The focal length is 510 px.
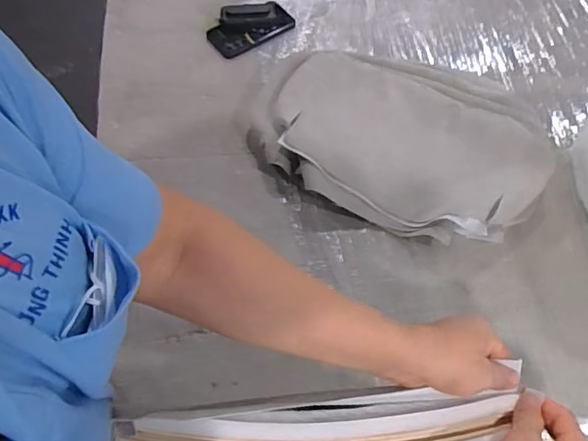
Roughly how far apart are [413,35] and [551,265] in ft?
1.69

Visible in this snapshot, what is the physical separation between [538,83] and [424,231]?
1.696ft

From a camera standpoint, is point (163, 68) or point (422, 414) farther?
point (163, 68)

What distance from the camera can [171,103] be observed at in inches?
35.24

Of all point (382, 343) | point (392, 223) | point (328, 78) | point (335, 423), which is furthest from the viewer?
point (328, 78)

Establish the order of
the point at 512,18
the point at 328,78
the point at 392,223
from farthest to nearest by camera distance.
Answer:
the point at 512,18 → the point at 328,78 → the point at 392,223

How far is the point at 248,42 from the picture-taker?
95.2cm

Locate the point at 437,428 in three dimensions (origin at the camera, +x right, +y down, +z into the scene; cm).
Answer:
(13.7, 19.8, 48.5)

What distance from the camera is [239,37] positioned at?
951mm

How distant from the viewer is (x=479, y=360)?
1.490 ft

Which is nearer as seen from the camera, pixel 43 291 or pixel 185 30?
pixel 43 291

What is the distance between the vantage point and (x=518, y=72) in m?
1.06

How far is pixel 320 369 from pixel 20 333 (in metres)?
0.47

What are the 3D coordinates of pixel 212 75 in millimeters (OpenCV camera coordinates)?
(-148, -265, 928)

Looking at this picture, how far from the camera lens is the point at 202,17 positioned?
3.218 feet

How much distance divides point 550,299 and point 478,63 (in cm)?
53.8

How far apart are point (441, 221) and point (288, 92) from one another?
0.33 meters

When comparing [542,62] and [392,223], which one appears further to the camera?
[542,62]

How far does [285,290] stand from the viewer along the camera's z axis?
42.7 cm

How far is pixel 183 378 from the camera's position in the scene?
0.68 meters

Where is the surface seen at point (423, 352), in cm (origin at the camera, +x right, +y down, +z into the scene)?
(11.1, 11.3, 43.4)

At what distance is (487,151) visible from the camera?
838 mm

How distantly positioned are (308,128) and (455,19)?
1.522 ft
